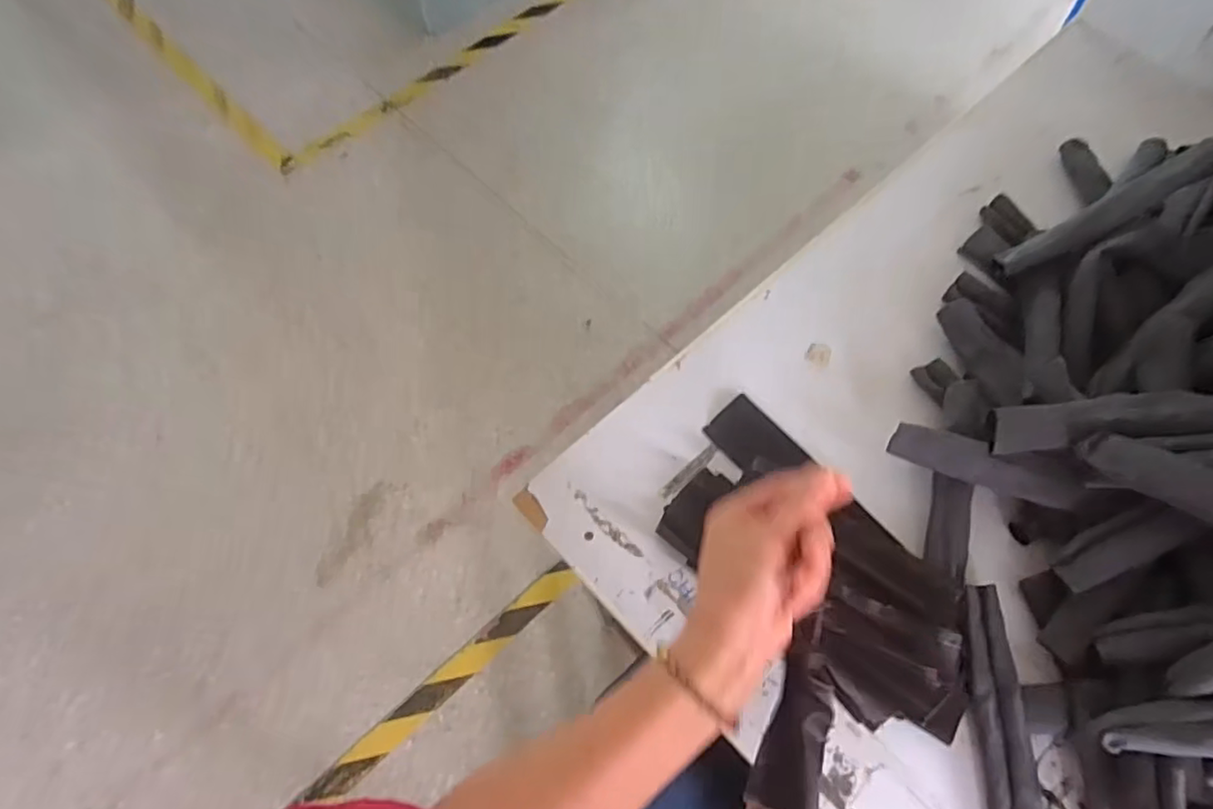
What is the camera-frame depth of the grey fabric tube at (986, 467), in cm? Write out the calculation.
Opposite edges: (893, 433), (1080, 500)
Real span parallel to the image plane ≈ 15.9 cm
Span in the image = sqrt((1080 - 893)^2 + (500 - 433)^2) = 199 px
Focal length ≈ 630 px
Depth = focal length * real span / span in the image = 630 * 15.9 / 199 = 50.3 cm
